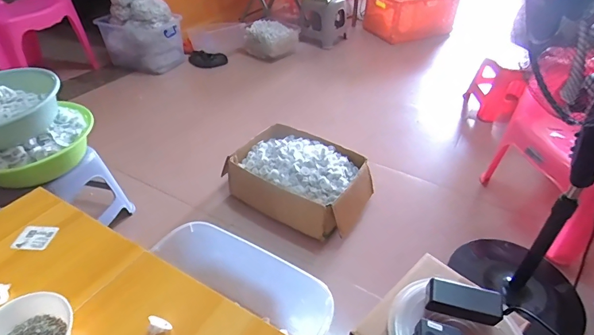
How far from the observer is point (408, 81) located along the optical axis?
7.145 ft

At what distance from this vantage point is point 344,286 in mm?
1156

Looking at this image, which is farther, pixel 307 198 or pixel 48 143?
pixel 307 198

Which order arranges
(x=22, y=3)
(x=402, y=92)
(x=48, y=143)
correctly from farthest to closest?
1. (x=402, y=92)
2. (x=22, y=3)
3. (x=48, y=143)

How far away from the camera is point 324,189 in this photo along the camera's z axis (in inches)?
46.74

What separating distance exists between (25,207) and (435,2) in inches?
92.60

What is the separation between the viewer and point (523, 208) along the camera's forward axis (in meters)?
1.28

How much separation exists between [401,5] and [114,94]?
169.4 centimetres

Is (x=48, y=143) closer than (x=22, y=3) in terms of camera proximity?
Yes

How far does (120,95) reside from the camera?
203.1 centimetres

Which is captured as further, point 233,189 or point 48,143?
point 233,189

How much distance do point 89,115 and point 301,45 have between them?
140.0 centimetres

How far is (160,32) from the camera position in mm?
1854

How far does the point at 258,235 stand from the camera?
1.25 m

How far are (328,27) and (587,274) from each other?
1.74 meters

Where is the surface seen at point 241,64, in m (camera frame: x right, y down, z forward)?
(-0.324, -0.599, 2.130)

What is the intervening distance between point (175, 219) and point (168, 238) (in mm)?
382

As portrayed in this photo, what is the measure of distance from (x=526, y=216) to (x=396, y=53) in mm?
1300

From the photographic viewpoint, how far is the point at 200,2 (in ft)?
7.61

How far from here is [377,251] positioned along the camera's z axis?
1232mm

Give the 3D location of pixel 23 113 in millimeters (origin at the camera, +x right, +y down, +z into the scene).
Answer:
(-677, -134, 902)

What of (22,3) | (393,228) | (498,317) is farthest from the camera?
(22,3)

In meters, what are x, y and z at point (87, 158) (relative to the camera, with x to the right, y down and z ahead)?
(-0.629, -0.028, 1.092)
